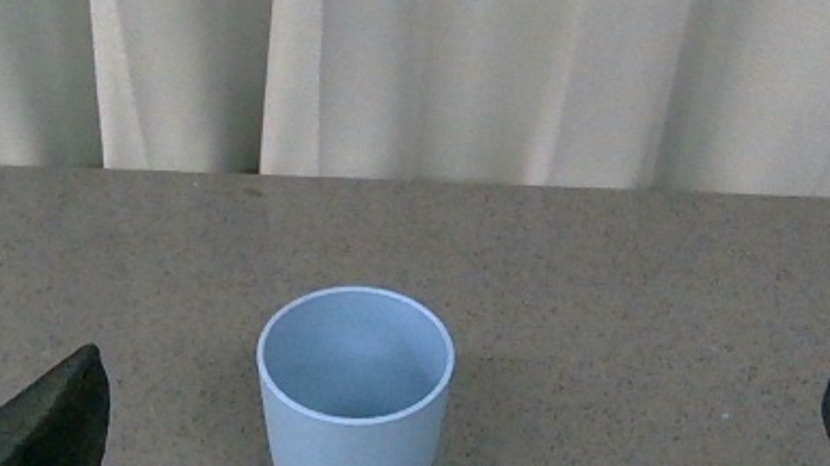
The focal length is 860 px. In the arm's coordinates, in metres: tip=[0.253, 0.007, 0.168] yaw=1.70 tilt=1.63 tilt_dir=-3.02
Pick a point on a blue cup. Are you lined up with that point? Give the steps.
Blue cup: at (358, 359)
Spot straight below the gripper: below the image
Offset right in the image ≈ -0.012 m
Offset up in the image ≈ 0.243 m
Image right, in the arm's axes = (cos(yaw), sin(yaw)) = (cos(1.70), sin(1.70)) = (-0.129, 0.992)
Image up, in the arm's axes = (-sin(yaw), cos(yaw)) = (-0.992, -0.129)
Move = offset right × image right + offset up × image up = -0.012 × (-0.129, 0.992) + 0.243 × (-0.992, -0.129) = (-0.240, -0.043) m
New position = tip + move = (0.253, 0.007) + (-0.240, -0.043) = (0.013, -0.036) m
Length of the move = √((-0.240)² + (-0.043)²) = 0.244 m
Lined up (within 0.02 m)? 0.244 ≥ 0.02, so no
